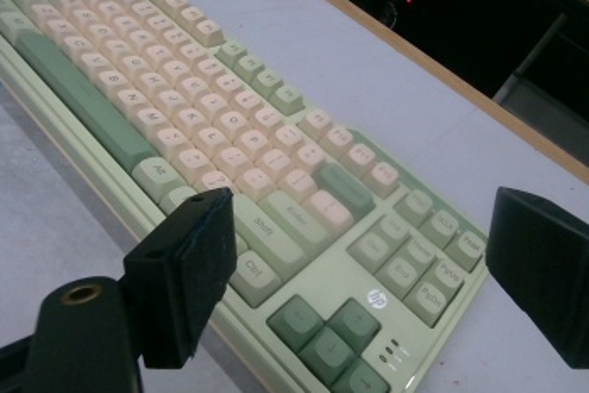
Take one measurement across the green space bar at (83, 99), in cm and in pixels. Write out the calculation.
Physical size ≈ 1.7 cm
Endpoints: (72, 110), (95, 88)
Apparent size = √((95 − 72)² + (110 − 88)²) = 32 px
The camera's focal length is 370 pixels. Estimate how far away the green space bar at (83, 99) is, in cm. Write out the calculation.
Depth = focal length × physical size / apparent size = 370 × 1.7 / 32 = 19.7 cm
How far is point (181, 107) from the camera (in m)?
0.22
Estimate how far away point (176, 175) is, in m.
0.18
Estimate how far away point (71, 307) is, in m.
0.06
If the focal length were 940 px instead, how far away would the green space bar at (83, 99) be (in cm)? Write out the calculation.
Depth = focal length × physical size / apparent size = 940 × 1.7 / 32 = 49.9 cm
